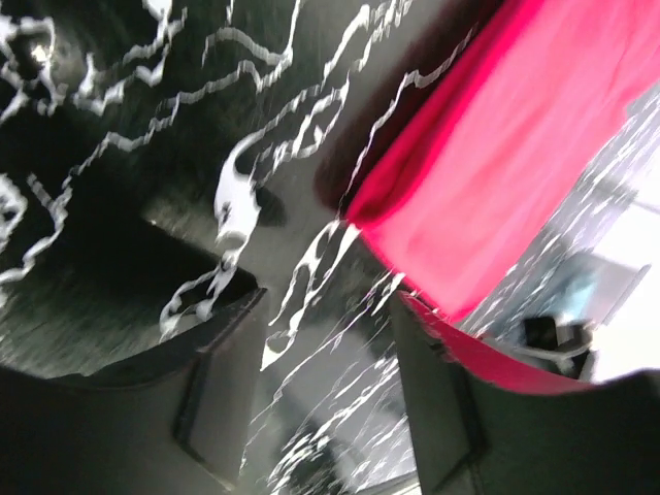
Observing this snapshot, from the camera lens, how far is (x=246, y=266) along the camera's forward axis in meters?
0.138

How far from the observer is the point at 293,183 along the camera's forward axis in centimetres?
13.3

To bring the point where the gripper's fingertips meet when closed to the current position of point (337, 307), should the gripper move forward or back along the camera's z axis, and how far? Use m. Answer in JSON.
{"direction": "forward", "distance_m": 0.047}

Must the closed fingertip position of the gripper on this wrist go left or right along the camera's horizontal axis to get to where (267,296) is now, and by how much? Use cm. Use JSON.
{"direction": "left", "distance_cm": 2.2}

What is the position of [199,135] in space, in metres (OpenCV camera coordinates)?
(-0.034, -0.029, 0.102)

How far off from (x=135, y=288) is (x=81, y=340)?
0.065 feet

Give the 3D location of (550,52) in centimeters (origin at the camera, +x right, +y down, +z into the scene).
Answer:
(9.6, -8.7, 17.4)

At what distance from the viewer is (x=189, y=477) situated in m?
0.076

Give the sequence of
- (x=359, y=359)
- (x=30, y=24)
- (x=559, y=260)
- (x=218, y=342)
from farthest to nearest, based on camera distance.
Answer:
(x=559, y=260)
(x=359, y=359)
(x=218, y=342)
(x=30, y=24)

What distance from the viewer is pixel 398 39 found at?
0.132 metres

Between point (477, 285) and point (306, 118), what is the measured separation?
0.218 m

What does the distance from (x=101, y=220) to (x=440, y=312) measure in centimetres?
23.0

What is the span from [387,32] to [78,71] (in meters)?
0.090

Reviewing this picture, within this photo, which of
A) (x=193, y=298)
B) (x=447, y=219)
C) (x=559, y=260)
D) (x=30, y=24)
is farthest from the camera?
(x=559, y=260)

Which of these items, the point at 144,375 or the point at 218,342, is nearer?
the point at 144,375

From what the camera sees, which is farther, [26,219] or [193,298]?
[193,298]

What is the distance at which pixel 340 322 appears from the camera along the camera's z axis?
20.6 cm

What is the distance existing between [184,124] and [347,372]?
0.609 ft

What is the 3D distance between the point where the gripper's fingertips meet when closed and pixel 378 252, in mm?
48

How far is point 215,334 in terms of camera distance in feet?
0.327

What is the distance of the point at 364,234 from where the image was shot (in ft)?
0.568

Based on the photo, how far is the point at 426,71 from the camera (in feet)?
0.491

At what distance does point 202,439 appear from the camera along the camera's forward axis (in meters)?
0.082

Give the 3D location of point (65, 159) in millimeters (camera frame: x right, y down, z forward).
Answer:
(-56, -19, 84)

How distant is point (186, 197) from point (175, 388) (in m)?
0.057

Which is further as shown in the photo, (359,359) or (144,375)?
(359,359)

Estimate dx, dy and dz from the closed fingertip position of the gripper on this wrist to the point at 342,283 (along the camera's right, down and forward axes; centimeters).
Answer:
(0.7, -0.5, 3.8)
